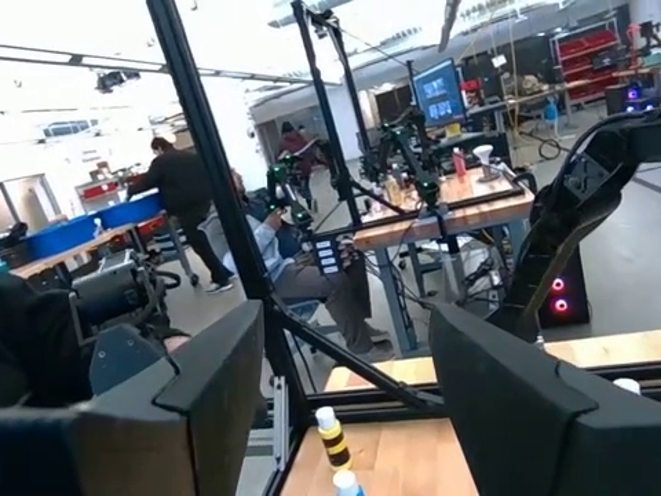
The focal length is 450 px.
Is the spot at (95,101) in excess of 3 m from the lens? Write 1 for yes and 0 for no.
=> 1
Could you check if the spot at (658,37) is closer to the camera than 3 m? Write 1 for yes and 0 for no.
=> 0
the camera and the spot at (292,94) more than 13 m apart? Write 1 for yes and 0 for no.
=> 0
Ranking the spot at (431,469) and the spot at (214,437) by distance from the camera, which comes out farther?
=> That's the spot at (431,469).
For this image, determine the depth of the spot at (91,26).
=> About 3.67 m.
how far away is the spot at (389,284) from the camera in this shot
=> 2.05 m from the camera.
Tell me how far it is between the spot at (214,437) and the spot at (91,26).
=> Looks like 4.55 m.
